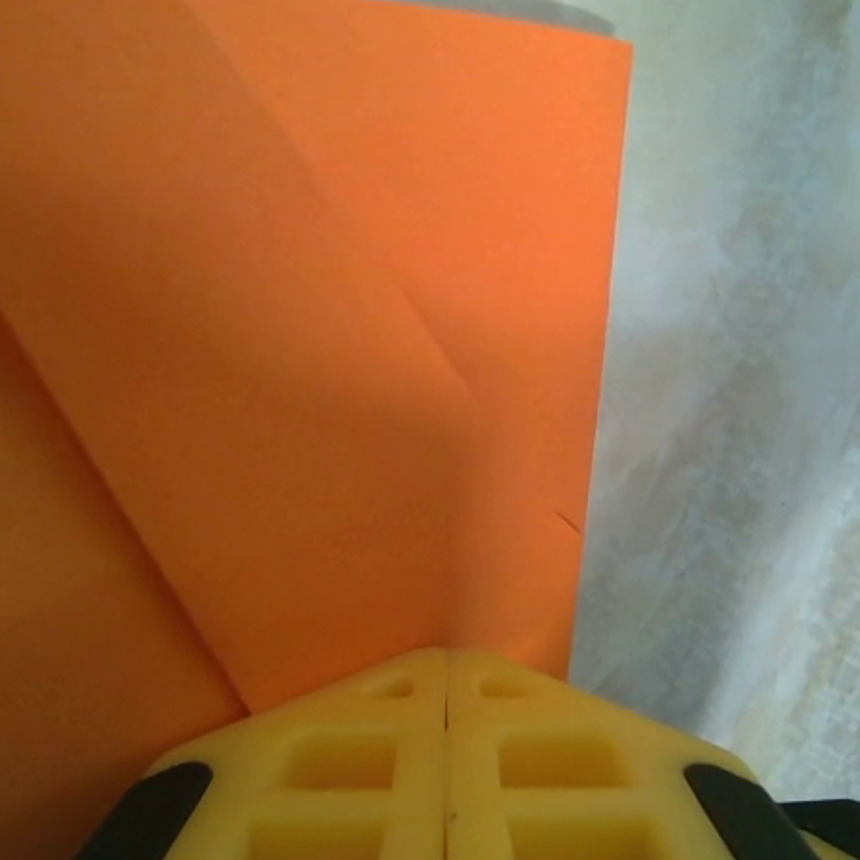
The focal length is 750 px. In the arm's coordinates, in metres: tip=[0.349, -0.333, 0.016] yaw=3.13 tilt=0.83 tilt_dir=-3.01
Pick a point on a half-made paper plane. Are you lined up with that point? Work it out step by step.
Half-made paper plane: pixel (282, 330)
Going straight down, the gripper lands at: (436, 678)
Error right in the image ≈ -0.019 m
Error up in the image ≈ 0.048 m
Image right, in the arm's axes = (cos(yaw), sin(yaw)) = (cos(3.13), sin(3.13)) = (-1.000, 0.012)
Image up, in the arm's axes = (-sin(yaw), cos(yaw)) = (-0.012, -1.000)
Move = error right × image right + error up × image up = -0.019 × (-1.000, 0.012) + 0.048 × (-0.012, -1.000) = (0.018, -0.048) m
Target = tip + move = (0.349, -0.333) + (0.018, -0.048) = (0.367, -0.381) m
Distance to move = √(0.018² + (-0.048)²) = 0.051 m
Lined up (within 0.02 m)? 0.051 ≥ 0.02, so no
